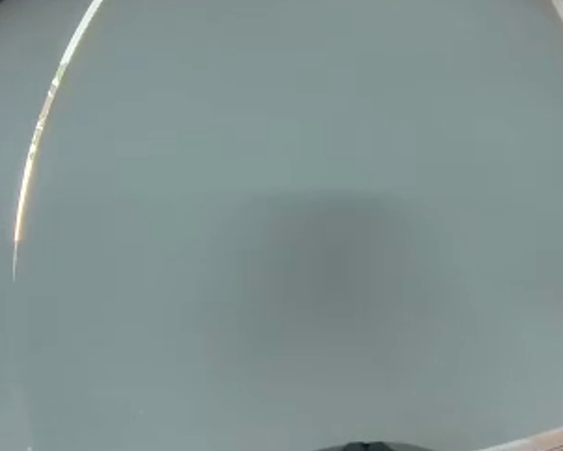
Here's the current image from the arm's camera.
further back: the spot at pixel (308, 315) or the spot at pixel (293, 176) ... The spot at pixel (293, 176)
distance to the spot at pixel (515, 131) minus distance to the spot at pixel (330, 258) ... 81 mm
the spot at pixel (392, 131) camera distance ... 612 mm
